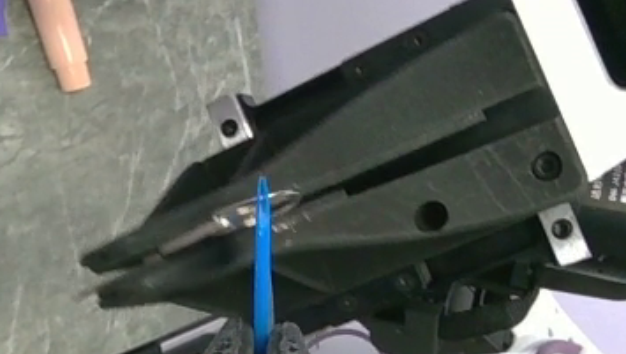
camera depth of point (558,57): 21.5 cm
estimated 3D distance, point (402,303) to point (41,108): 41.4 cm
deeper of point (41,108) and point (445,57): point (41,108)
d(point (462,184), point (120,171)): 54.5 cm
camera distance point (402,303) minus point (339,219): 14.2 cm
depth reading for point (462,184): 19.2 cm
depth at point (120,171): 69.4 cm
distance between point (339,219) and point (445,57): 5.1 cm
